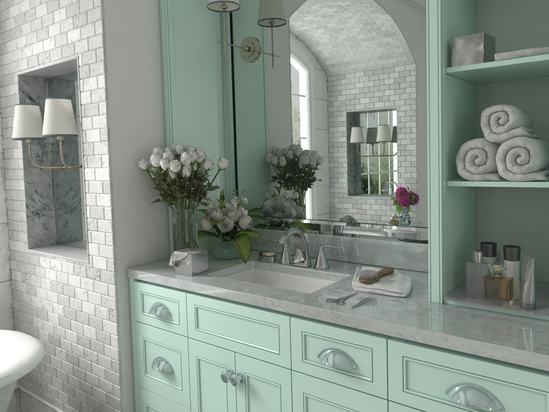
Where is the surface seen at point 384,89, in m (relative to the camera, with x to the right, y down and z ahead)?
(0.54, -0.47, 2.31)

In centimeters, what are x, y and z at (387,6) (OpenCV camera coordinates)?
(54, -86, 227)

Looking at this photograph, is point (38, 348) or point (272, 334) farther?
point (38, 348)

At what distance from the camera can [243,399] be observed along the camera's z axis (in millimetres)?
2030

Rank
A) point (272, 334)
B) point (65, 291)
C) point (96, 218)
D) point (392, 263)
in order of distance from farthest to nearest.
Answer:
point (65, 291) > point (96, 218) > point (392, 263) > point (272, 334)

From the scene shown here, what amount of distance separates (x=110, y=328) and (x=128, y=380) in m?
0.30

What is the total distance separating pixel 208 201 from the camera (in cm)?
287

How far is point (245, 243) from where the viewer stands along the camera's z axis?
2.53 metres

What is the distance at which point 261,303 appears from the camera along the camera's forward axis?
75.7 inches

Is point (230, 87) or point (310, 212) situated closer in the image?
point (310, 212)

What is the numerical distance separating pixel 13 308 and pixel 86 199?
125 centimetres

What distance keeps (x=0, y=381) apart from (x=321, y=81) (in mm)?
2090

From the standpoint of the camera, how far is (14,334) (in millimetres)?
2636

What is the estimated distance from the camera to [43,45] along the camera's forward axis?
107 inches

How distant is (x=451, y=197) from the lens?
5.97ft

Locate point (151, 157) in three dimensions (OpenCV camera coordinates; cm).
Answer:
(-61, -14, 237)

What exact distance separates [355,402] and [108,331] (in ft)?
4.65

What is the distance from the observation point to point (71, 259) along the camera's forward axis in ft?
8.79

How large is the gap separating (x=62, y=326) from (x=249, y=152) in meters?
1.51

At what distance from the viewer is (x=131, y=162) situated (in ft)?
8.21

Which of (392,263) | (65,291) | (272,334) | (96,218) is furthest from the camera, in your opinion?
(65,291)

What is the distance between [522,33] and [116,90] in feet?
6.19

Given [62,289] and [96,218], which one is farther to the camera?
[62,289]
